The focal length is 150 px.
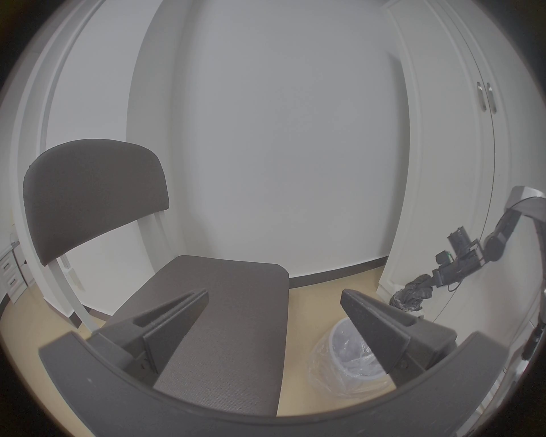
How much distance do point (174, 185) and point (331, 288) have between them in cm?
104.2

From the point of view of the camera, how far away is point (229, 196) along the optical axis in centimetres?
63.3

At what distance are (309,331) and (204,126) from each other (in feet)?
3.404

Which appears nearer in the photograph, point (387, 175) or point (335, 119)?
point (335, 119)

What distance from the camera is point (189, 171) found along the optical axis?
1.857ft

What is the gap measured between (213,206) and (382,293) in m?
1.066

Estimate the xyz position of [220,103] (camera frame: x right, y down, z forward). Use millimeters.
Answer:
(-223, -483, 495)

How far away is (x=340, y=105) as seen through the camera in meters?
0.567

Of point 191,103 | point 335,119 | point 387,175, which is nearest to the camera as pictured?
point 191,103

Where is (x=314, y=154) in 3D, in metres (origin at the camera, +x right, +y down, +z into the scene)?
(0.193, -0.299, 0.635)

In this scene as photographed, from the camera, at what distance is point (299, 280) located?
0.860 metres

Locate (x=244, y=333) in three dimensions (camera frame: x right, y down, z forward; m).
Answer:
(-0.050, 0.201, 0.216)

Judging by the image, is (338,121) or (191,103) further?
(338,121)

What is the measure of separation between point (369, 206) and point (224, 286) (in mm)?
865

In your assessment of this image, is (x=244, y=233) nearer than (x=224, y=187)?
No

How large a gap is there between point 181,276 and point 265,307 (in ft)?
0.806

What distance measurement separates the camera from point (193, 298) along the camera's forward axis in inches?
2.93

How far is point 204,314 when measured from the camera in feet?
0.799

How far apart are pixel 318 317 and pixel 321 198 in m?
0.618

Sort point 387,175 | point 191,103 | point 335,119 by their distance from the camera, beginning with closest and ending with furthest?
point 191,103 < point 335,119 < point 387,175

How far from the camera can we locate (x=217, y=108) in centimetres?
50.1

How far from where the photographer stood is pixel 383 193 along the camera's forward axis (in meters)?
0.768

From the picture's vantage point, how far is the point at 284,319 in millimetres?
250
